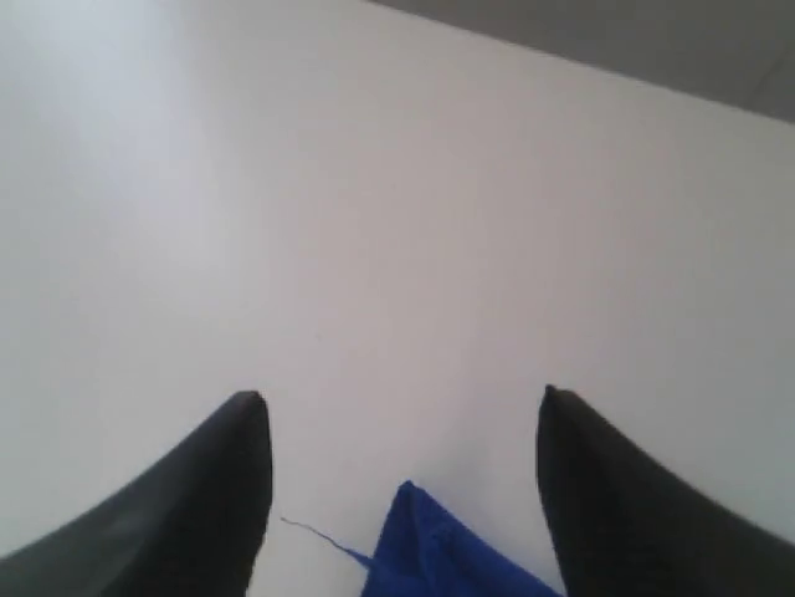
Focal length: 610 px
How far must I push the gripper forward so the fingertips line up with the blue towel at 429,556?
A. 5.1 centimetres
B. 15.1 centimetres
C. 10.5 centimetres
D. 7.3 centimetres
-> D.
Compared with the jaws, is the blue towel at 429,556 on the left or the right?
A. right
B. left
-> A.
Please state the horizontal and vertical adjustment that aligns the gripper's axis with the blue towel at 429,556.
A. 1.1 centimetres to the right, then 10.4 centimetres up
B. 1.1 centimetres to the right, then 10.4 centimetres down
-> B.
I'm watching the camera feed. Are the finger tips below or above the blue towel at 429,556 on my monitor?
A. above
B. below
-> A.
